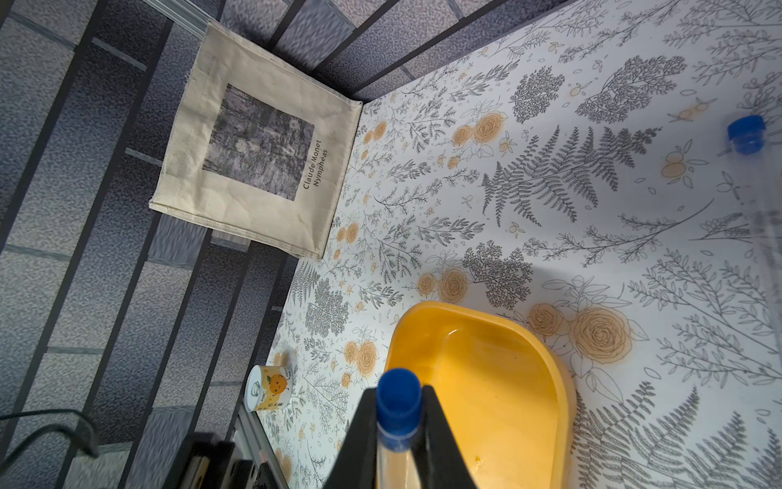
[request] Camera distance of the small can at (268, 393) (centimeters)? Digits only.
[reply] 49.5
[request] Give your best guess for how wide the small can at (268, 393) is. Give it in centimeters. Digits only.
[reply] 8.6
